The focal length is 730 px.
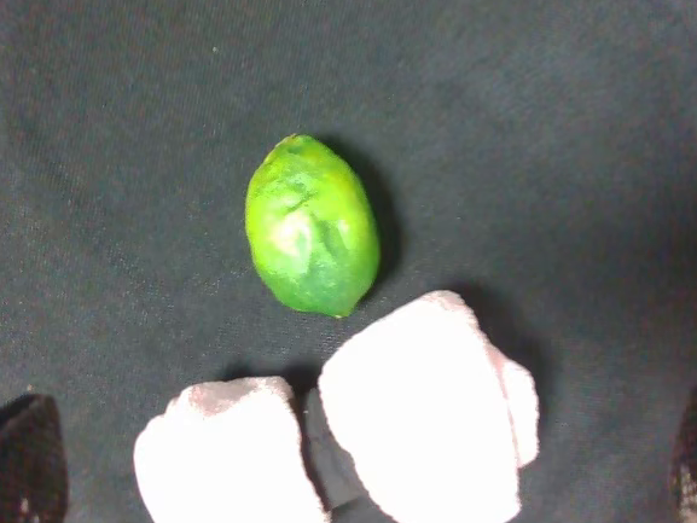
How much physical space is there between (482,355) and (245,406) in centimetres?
10.9

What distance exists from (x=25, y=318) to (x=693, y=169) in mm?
357

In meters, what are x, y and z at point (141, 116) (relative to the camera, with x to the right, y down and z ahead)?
(-0.104, -0.073, 0.371)

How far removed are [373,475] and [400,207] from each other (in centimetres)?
13.8

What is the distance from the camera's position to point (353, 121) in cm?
37.8

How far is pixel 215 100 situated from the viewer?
1.223 feet

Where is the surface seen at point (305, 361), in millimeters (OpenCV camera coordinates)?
(-23, 53, 390)

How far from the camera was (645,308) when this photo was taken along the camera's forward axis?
0.400 meters

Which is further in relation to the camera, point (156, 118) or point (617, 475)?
point (617, 475)

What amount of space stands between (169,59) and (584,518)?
0.331m

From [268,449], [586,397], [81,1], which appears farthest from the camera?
[586,397]

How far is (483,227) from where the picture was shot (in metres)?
0.389

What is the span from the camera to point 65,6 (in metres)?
0.363

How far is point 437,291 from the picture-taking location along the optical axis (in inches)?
14.21

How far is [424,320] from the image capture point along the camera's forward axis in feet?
1.113

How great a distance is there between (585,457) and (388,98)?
223 millimetres

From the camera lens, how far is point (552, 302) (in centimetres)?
39.6

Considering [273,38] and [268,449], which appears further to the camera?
[273,38]

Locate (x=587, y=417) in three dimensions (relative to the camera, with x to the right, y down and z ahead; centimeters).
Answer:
(13.1, 8.5, 40.4)

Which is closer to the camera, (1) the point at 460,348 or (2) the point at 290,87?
(1) the point at 460,348

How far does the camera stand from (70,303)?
0.379 m

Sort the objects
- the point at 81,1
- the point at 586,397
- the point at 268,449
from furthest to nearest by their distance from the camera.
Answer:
the point at 586,397, the point at 81,1, the point at 268,449

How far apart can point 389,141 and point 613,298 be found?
0.147 m
